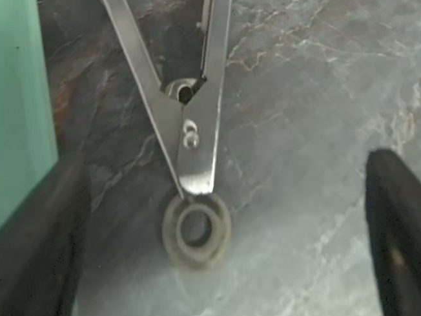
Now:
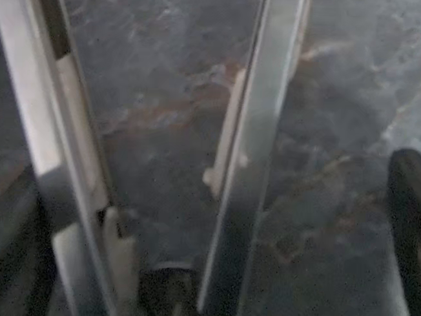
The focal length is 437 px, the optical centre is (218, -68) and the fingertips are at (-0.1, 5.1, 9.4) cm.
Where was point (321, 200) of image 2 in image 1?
[265, 36]
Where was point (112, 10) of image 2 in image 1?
out of view
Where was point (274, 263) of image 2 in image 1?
[244, 71]
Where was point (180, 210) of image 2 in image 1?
[187, 50]
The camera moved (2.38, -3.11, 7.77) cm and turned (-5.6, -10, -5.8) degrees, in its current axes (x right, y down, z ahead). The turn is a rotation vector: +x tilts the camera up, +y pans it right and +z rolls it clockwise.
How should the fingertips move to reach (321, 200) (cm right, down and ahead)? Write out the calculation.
Match in image 1: (265, 36)
Lens distortion: small
Without the rotation = (265, 36) rotated by (5.6, 10, 5.8) degrees = (334, 2)
Disparity in y = 2 − 200 = -198 px
Pixels from centre = 2 − (-68) = 70 px
Depth = (focal length × move down − pixels from centre × move ahead) / disparity = (437 × (-3.11) − 70 × 7.77) / (-198) = (-1359.07 − 543.9) / (-198) = -1902.97 / (-198) = 9.6 cm
Right of the camera ≈ 2.3 cm
Down from the camera ≈ 5.5 cm
From the fingertips = (right, down, depth) − fingertips = (2.3, 5.5, 9.6) − (-0.1, 5.1, 9.4) = (2.4, 0.4, 0.2) cm
Is that point where the fingertips would close? maybe
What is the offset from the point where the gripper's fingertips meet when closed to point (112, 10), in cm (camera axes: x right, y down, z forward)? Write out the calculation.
Match in image 1: out of view, so can't triangulate
Estimated depth ≈ 10.8 cm
Right of the camera = (x − centre x) × depth / focal length = (112 − 218) × 10.8 / 437 = -2.6 cm
Down from the camera = (y − centre y) × depth / focal length = (10 − (-68)) × 10.8 / 437 = 1.9 cm
From the fingertips = (right, down, depth) − fingertips = (-2.6, 1.9, 10.8) − (-0.1, 5.1, 9.4) = (-2.5, -3.2, 1.4) cm
Is that point where the fingertips would close? no
